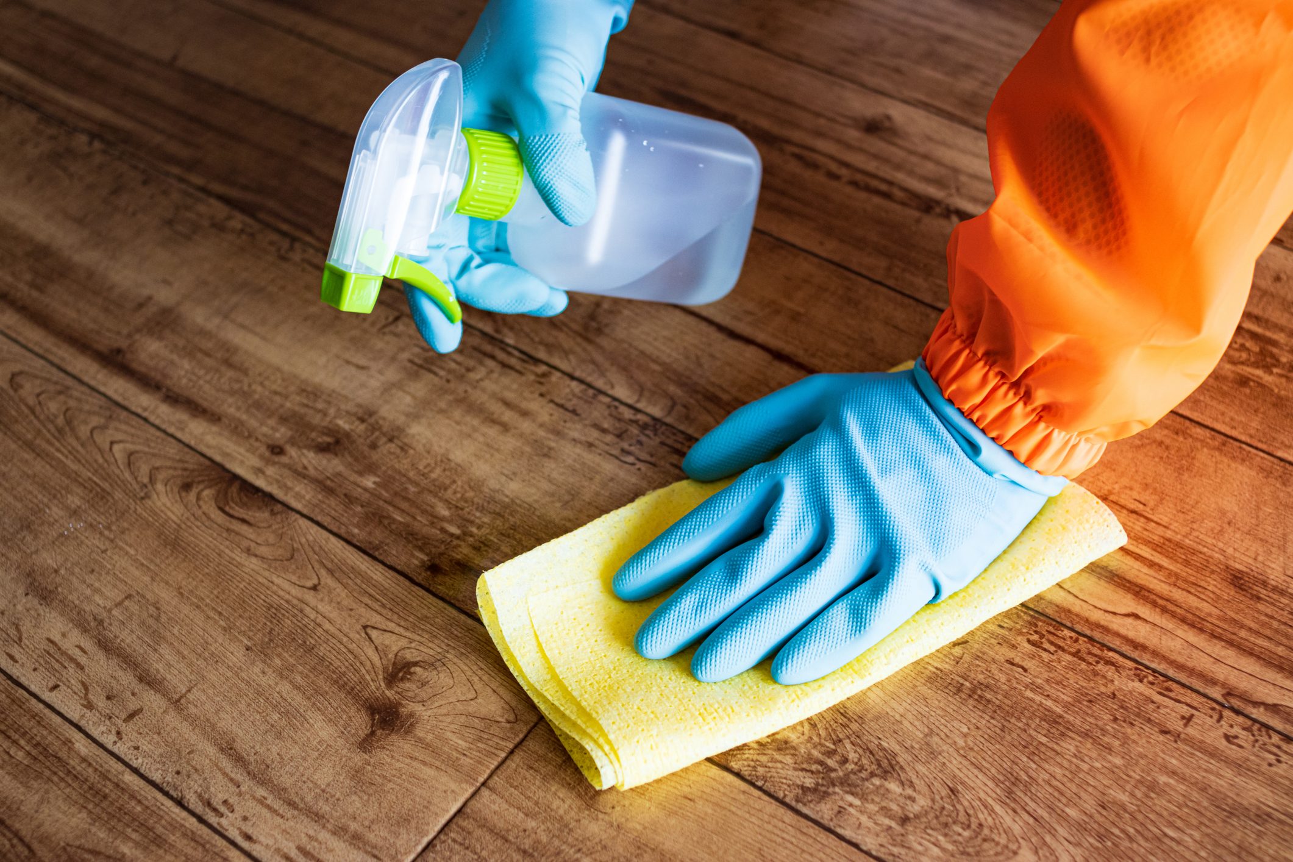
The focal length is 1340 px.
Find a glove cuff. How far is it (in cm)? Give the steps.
Location: (983, 442)
Opposite edges: (912, 371), (1054, 495)
Size in the image = √((1054 − 912)² + (495 − 371)²) = 189 px
True size ≈ 8.5 cm
Depth = focal length × true size ÷ size in the image = 1340 × 8.5 ÷ 189 = 60.3 cm
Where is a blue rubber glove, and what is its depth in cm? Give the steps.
Location: (828, 523)
Opposite edges: (637, 632), (995, 442)
Size in the image = √((995 − 637)² + (632 − 442)²) = 405 px
True size ≈ 17.9 cm
Depth = focal length × true size ÷ size in the image = 1340 × 17.9 ÷ 405 = 59.2 cm
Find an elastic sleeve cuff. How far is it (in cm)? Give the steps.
Location: (1003, 406)
Opposite edges: (928, 342), (1080, 472)
Size in the image = √((1080 − 928)² + (472 − 342)²) = 200 px
True size ≈ 8.9 cm
Depth = focal length × true size ÷ size in the image = 1340 × 8.9 ÷ 200 = 59.6 cm
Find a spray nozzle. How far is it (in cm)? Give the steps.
Location: (415, 186)
Opposite edges: (353, 310), (459, 67)
Size in the image = √((459 − 353)² + (310 − 67)²) = 265 px
True size ≈ 10.8 cm
Depth = focal length × true size ÷ size in the image = 1340 × 10.8 ÷ 265 = 54.6 cm
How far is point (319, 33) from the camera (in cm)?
90.2
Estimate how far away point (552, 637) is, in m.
0.58
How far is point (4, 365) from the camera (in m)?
0.70
